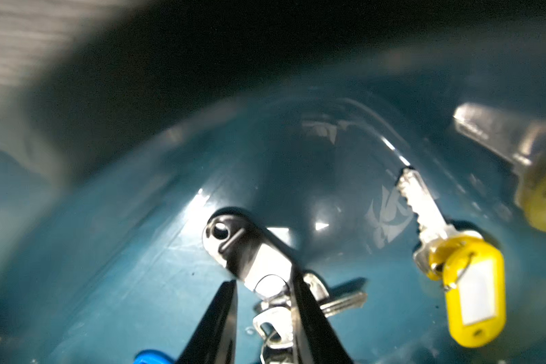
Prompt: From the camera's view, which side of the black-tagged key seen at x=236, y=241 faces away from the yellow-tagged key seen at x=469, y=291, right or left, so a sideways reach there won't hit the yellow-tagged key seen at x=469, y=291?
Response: left

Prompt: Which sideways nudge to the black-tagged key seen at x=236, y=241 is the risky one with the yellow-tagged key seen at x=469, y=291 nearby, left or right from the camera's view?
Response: right

